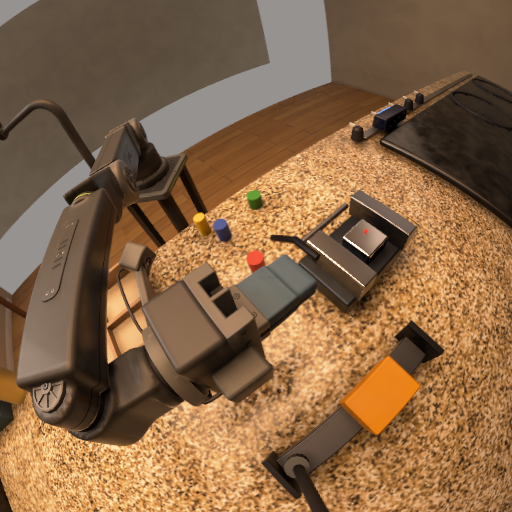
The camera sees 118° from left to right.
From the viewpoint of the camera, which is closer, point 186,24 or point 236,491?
point 236,491

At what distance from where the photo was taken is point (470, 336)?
0.263m

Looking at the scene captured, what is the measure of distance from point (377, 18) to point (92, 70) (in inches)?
162.91

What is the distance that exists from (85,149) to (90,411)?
798mm

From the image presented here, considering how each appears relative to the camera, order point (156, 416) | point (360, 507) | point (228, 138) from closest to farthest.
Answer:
point (156, 416) → point (360, 507) → point (228, 138)

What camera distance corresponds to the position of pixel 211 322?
0.133 m

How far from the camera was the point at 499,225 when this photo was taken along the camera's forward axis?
13.52 inches

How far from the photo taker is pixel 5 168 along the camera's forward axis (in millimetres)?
2418

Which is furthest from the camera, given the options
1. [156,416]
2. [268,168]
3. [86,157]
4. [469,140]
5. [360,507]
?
[268,168]

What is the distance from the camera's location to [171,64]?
3312 mm

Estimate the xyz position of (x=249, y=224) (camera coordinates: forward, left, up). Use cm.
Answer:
(46.4, 1.2, 5.9)

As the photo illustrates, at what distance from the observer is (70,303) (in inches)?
5.06

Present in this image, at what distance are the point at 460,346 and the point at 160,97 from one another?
4.935 metres

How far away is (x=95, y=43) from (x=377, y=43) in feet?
13.390

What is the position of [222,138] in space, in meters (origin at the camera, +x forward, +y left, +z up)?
(2.512, 0.368, 1.291)

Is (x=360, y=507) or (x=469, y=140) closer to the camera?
(x=360, y=507)

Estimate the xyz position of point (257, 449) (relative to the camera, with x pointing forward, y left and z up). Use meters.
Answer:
(0.253, -0.002, -0.249)

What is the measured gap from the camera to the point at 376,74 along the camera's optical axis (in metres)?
2.441

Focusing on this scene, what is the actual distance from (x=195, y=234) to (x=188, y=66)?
4.715 metres

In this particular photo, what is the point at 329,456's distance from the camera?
21.1cm

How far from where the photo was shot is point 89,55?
2346mm

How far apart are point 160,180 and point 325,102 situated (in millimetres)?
2905

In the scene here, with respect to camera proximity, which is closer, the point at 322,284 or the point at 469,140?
the point at 322,284
